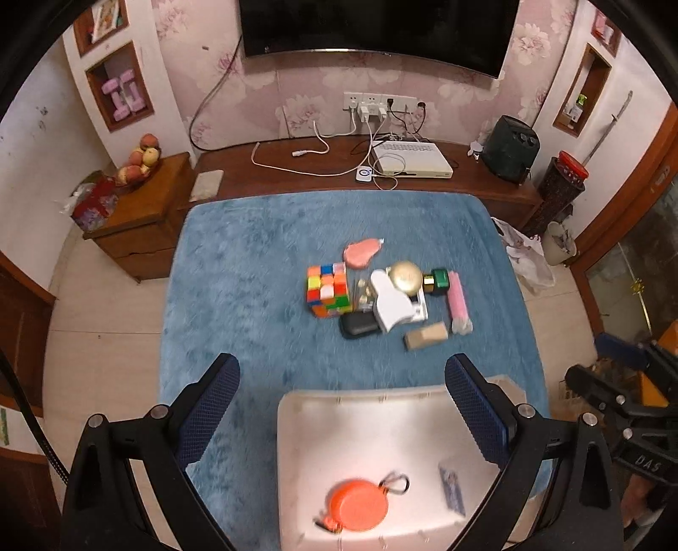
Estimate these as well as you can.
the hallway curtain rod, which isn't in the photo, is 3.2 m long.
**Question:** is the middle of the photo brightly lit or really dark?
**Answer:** fairly brightly lit

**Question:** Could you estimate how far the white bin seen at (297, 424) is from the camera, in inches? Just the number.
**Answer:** 12.5

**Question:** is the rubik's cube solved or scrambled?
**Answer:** it's scrambled, with mixed colours on its faces.

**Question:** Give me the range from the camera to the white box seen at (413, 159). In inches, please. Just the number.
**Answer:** 38.4

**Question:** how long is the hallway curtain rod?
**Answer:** the hallway curtain rod is 3.2 m long.

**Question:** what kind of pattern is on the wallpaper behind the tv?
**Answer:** it has a floral pattern on a pinkish background.

